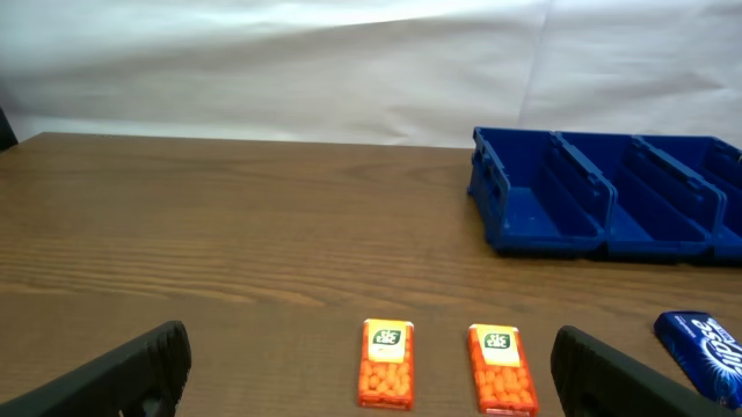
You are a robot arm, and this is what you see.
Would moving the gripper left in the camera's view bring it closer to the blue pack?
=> No
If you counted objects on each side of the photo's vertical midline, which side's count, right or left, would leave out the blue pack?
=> Left
